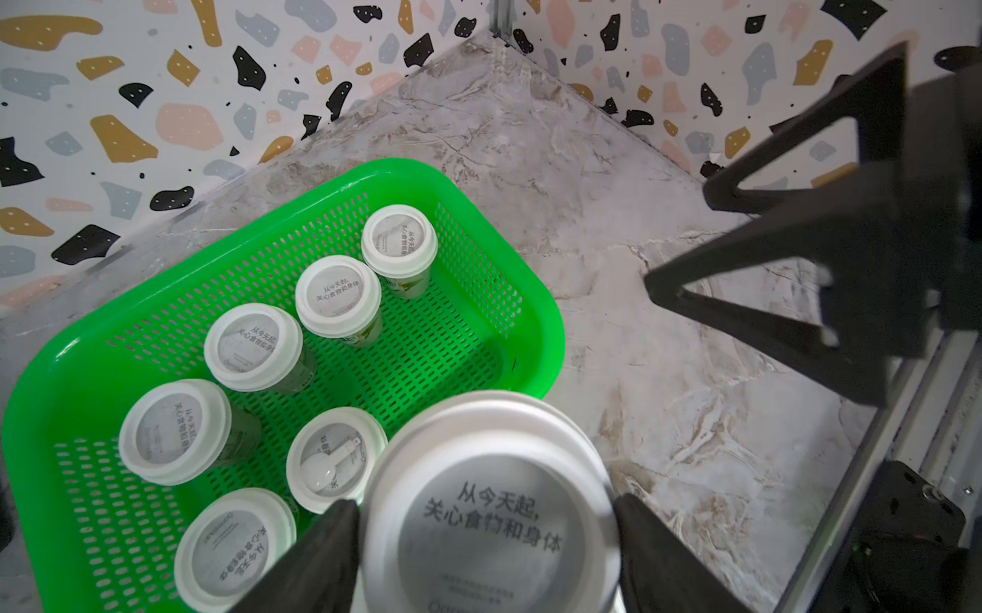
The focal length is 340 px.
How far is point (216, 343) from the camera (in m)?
0.276
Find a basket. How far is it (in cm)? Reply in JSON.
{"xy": [478, 335], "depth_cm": 36.8}
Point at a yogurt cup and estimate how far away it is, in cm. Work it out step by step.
Position in the image: (400, 241)
Edges: (377, 272), (430, 224)
Apparent size = √((430 − 377)² + (272 − 224)²) = 72 px
Actual size ≈ 6.5 cm
Depth = focal length × actual size / apparent size = 340 × 6.5 / 72 = 30.7 cm
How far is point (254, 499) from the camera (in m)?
0.242
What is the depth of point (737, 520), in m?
0.318
